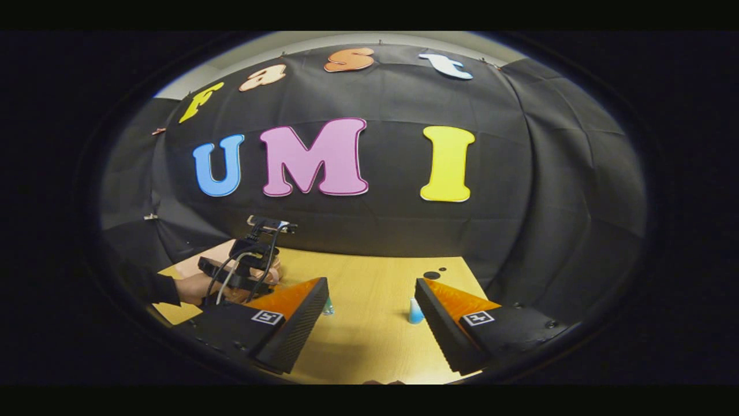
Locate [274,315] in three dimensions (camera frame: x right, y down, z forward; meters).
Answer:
(-0.050, 0.060, 0.072)

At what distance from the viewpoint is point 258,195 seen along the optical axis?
0.599m

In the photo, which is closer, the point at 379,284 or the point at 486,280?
the point at 379,284

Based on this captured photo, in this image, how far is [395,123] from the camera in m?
0.502

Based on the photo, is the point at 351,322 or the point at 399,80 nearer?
the point at 351,322

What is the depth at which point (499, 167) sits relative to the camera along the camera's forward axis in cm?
51.5

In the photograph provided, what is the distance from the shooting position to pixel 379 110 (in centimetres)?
49.1

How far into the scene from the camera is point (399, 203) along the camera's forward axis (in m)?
0.582

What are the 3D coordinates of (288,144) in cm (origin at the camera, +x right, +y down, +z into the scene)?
(-27.3, -25.8, 53.7)

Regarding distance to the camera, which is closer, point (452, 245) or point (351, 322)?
point (351, 322)

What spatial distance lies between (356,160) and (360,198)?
135 millimetres

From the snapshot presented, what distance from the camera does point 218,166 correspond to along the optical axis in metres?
0.555

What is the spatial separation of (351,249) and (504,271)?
2.278 feet

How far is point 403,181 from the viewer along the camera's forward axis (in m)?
0.557

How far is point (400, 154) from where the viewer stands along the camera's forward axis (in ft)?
1.744

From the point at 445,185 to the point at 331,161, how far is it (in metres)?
0.372

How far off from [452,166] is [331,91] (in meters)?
0.486
